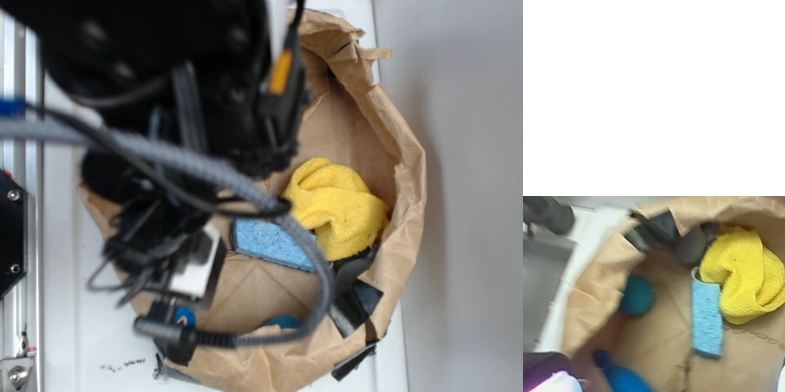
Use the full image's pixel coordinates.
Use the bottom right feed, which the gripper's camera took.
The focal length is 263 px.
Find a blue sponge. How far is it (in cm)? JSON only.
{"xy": [708, 317], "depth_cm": 23.7}
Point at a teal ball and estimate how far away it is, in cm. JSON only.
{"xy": [637, 294], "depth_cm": 25.5}
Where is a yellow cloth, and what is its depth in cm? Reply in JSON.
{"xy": [746, 273], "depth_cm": 23.1}
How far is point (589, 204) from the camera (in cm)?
33.6
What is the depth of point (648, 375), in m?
0.258
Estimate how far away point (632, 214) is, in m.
0.194
